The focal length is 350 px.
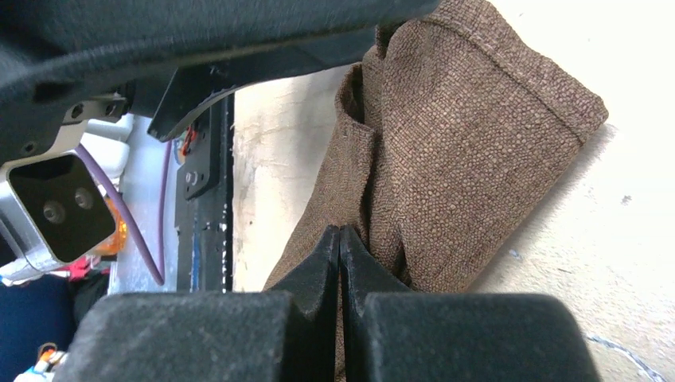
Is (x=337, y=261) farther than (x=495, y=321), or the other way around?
(x=337, y=261)

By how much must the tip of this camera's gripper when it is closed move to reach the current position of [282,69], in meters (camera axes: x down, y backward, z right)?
(-0.076, -0.015, -0.027)

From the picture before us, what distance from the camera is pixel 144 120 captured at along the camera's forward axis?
0.583 meters

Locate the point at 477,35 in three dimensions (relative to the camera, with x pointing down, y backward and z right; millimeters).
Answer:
(-50, -107, 42)

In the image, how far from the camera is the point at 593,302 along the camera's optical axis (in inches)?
3.56

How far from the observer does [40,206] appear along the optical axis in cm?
13.2

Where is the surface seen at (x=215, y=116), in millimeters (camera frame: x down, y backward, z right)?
(-73, -312, -117)

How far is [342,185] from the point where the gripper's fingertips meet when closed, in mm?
20

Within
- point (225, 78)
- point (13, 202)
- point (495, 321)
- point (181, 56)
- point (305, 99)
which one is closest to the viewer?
point (495, 321)

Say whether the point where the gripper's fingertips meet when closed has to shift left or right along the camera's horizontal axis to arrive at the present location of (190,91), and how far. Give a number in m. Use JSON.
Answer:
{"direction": "left", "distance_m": 0.073}

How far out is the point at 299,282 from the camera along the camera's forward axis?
8.4 cm

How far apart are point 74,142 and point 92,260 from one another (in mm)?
709

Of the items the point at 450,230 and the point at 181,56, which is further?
the point at 450,230

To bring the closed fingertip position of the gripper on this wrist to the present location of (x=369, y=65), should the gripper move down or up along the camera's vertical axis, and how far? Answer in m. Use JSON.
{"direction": "up", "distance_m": 0.069}

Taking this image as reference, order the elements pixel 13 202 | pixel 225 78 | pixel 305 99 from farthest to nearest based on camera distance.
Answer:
pixel 305 99
pixel 225 78
pixel 13 202

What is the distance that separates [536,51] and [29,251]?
0.624 ft

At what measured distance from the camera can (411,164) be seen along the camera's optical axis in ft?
0.381

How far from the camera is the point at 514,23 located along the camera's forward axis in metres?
0.115

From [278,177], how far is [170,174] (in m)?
0.250

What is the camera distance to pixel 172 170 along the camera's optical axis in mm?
413

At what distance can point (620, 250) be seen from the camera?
8.7cm

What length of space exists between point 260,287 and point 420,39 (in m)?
0.181

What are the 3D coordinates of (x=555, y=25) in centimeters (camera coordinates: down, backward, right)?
(-5.3, -10.5, 6.5)

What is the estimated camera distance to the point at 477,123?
0.106 m

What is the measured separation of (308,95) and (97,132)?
577mm

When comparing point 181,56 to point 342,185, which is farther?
point 342,185

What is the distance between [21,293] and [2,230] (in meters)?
0.899
